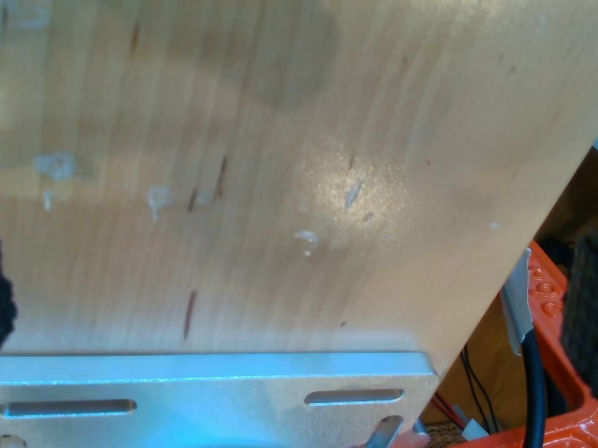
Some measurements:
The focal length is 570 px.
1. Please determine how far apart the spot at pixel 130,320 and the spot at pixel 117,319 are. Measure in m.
Approximately 0.003 metres.
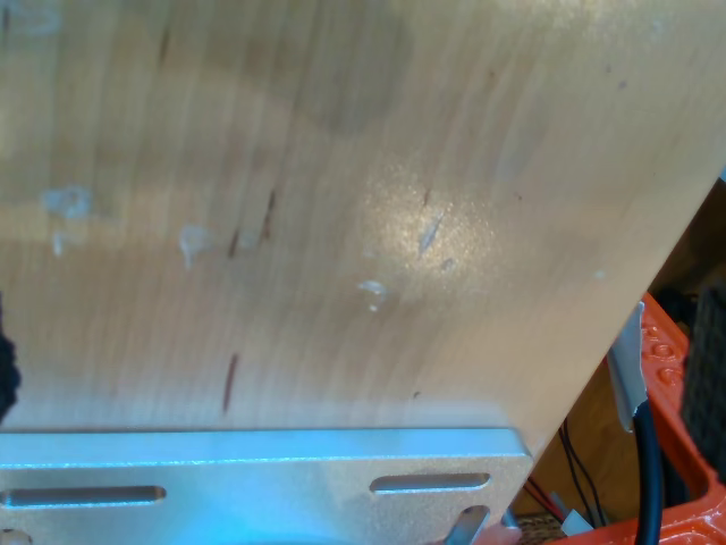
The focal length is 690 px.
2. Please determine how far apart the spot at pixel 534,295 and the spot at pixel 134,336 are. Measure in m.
Approximately 0.083 metres.
